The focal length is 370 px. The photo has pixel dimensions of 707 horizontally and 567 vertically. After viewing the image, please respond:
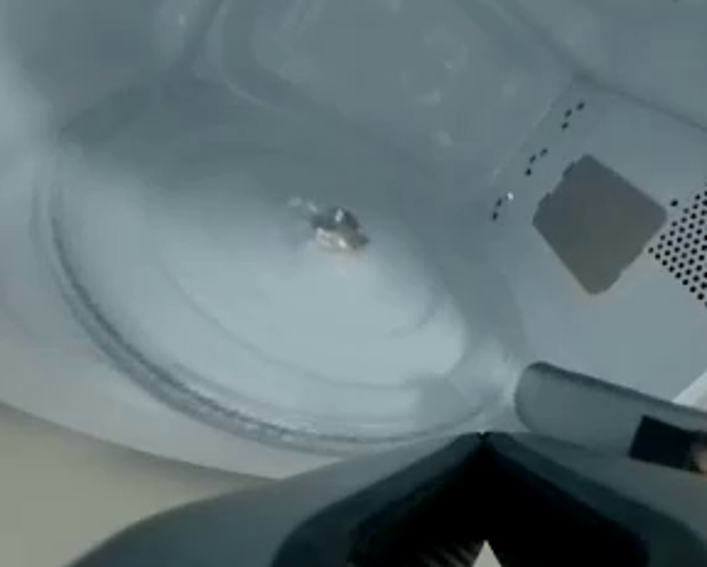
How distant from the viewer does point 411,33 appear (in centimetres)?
25.4

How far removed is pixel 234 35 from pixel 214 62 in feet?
0.082

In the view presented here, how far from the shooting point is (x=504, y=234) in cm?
28.0

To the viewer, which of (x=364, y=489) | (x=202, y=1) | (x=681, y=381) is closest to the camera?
(x=364, y=489)

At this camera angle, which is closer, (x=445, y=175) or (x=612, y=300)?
(x=612, y=300)

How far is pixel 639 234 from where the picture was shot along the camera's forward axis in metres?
0.168

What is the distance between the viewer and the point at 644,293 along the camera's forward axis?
0.157 meters

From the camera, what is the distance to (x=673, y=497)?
0.050 meters

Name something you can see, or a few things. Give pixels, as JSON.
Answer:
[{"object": "turntable plate", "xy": [224, 308]}]

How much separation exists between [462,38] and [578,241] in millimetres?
188

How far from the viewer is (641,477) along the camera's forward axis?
0.195 ft

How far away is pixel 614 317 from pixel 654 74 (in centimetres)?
15.6

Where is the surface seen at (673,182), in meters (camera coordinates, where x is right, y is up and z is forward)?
(0.178, 0.058, 0.152)

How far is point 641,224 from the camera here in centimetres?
16.8

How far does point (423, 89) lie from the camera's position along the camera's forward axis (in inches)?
11.15

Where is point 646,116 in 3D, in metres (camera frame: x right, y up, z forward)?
(0.188, 0.115, 0.179)

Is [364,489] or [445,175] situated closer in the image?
[364,489]
